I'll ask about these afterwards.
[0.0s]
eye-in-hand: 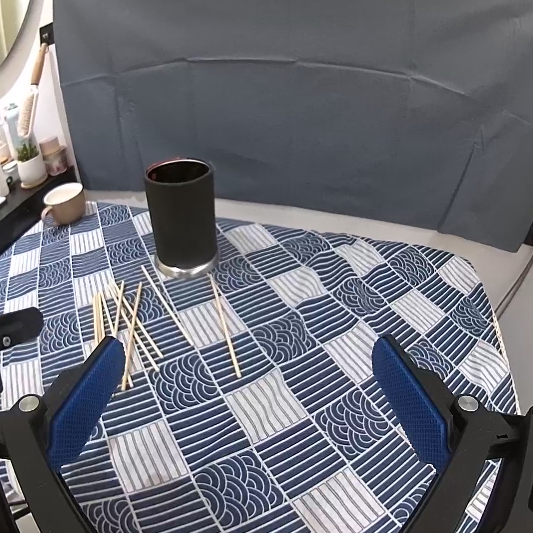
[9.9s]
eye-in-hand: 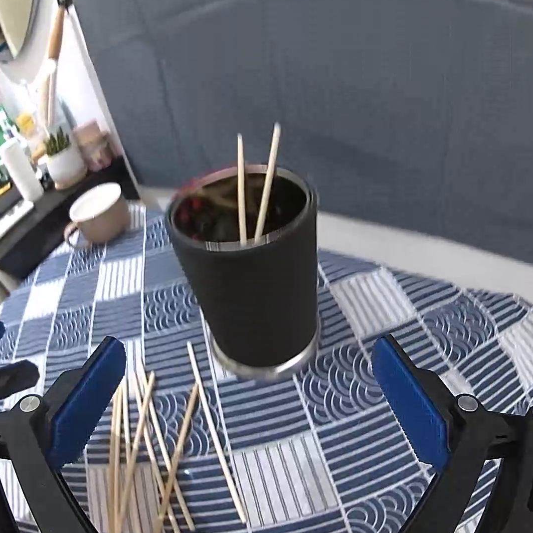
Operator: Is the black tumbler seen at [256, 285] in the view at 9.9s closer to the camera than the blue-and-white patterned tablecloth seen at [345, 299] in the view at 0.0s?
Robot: yes
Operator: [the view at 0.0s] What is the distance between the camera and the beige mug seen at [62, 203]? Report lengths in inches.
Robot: 22.8
